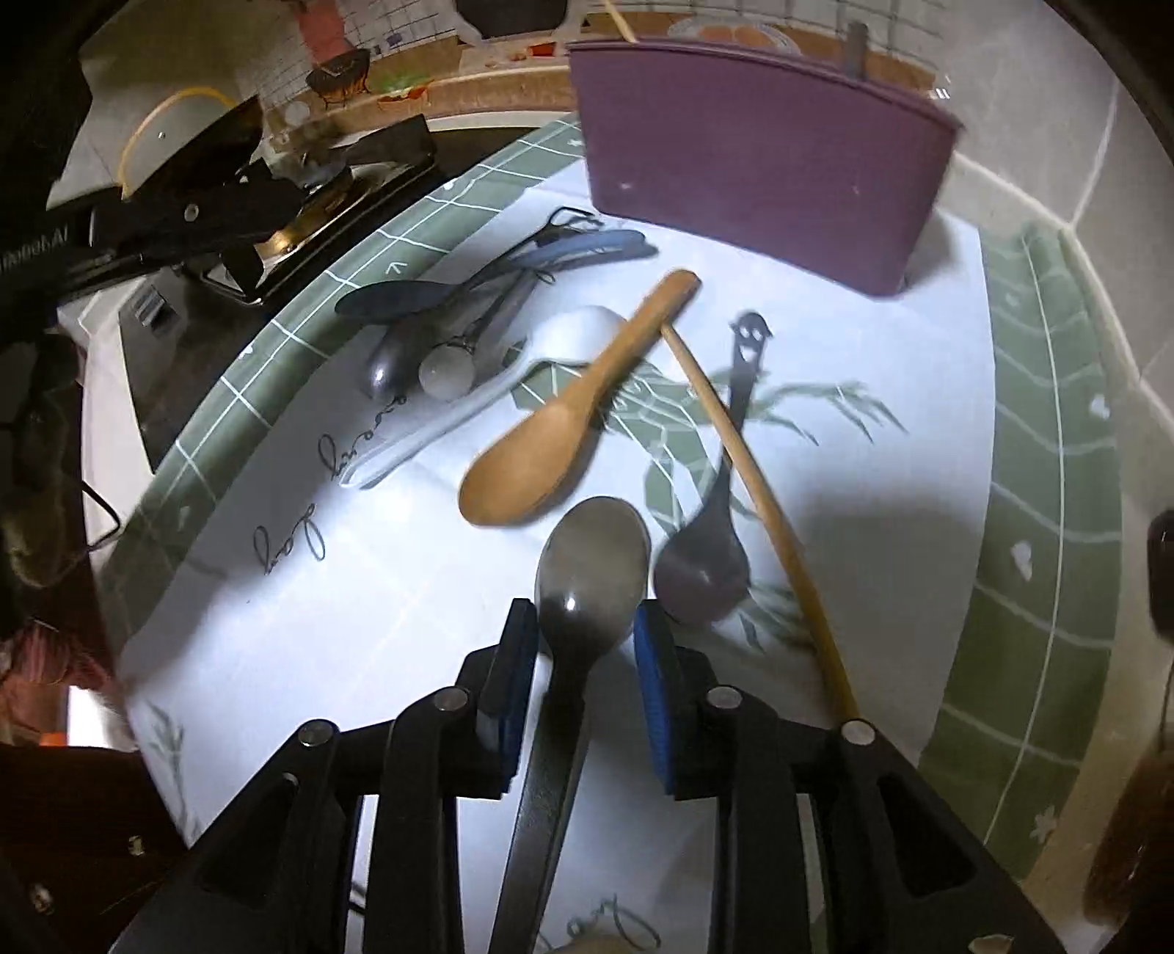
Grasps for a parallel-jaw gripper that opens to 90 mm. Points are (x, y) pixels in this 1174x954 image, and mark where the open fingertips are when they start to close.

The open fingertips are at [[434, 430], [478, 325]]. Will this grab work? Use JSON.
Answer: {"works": false, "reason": "slips"}

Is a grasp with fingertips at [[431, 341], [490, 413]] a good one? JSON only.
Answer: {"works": true}

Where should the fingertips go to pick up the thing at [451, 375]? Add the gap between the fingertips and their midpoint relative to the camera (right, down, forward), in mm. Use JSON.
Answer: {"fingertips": [[380, 423], [525, 331]], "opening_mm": 72, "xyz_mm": [-55, -51, 176]}

